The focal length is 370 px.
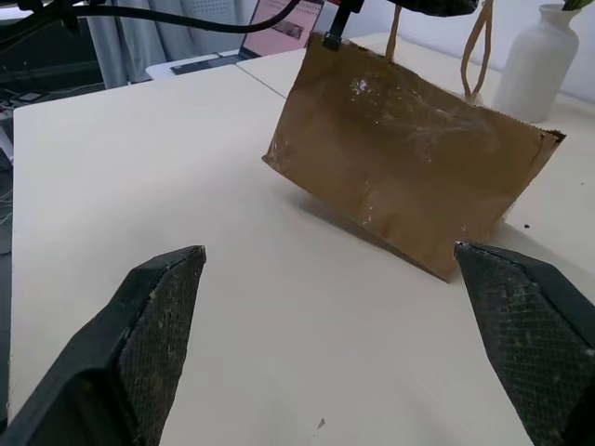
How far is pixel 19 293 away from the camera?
308mm

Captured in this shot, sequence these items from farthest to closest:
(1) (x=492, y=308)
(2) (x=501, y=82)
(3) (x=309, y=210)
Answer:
(2) (x=501, y=82)
(3) (x=309, y=210)
(1) (x=492, y=308)

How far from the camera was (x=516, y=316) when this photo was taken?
0.246 feet

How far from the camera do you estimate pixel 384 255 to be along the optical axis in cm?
32.2

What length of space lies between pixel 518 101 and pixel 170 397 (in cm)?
60.3

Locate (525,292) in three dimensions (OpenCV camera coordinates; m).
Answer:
(0.046, 0.014, 0.072)

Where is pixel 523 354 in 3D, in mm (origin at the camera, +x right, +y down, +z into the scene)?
(46, 26, 72)

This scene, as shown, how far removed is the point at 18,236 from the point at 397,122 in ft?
1.244

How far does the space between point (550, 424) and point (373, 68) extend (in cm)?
27.7

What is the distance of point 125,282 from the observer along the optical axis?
75 millimetres

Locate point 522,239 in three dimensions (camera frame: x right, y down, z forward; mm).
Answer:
(210, 14, 335)

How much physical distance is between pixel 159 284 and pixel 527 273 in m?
0.074

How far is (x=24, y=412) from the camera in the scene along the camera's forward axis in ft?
0.172

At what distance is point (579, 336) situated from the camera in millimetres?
60

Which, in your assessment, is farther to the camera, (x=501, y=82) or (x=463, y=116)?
(x=501, y=82)

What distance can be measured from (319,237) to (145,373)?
28.0 cm

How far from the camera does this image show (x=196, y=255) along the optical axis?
9.7 cm

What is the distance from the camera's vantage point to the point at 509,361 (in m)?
0.077

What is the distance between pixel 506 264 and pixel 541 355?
0.065ft

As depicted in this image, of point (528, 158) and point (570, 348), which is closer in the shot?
point (570, 348)

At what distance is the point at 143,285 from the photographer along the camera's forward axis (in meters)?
0.073

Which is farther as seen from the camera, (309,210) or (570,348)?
(309,210)

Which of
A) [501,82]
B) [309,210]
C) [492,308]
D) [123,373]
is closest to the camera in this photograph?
[123,373]
